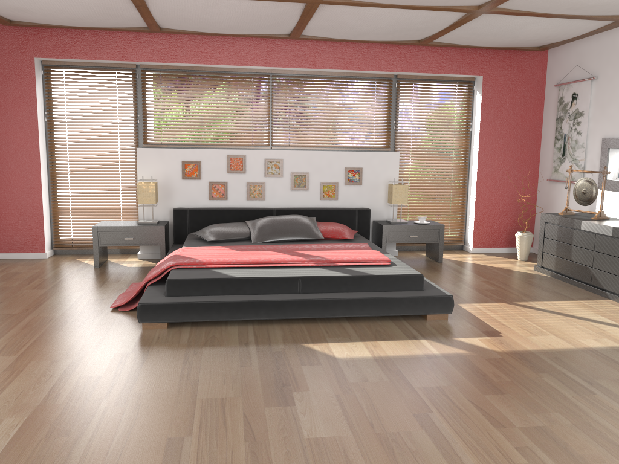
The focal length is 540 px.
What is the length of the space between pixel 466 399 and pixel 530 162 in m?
4.62

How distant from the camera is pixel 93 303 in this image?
13.6 feet

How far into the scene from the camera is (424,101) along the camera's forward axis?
6.43 metres

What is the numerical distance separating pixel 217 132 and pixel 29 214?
220cm

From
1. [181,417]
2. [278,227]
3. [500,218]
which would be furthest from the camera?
[500,218]

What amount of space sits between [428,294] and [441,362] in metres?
0.83

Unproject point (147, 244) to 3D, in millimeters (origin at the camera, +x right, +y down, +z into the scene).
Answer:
(-1635, 131, 5421)

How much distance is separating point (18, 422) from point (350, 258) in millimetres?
2566

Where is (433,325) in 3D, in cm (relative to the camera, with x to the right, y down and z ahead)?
(86, 65, 373)

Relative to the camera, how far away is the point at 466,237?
670 cm

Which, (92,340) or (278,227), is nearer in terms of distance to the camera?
(92,340)

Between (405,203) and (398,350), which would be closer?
(398,350)

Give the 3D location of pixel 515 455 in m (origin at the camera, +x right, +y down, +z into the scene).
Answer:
(0.82, 0.89, 2.13)

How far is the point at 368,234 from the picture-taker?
602 cm

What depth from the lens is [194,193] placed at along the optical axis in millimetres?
5851

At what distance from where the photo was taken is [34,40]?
5.48 m

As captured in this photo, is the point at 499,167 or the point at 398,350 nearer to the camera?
the point at 398,350

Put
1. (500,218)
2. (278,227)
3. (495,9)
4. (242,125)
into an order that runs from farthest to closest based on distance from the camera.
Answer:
(500,218)
(242,125)
(278,227)
(495,9)

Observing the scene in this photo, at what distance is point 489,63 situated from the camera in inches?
245

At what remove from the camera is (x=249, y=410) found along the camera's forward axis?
2465 mm

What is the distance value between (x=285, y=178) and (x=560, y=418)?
13.4 ft

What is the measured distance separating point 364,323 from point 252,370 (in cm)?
110

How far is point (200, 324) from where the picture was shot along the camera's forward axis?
3.68 meters
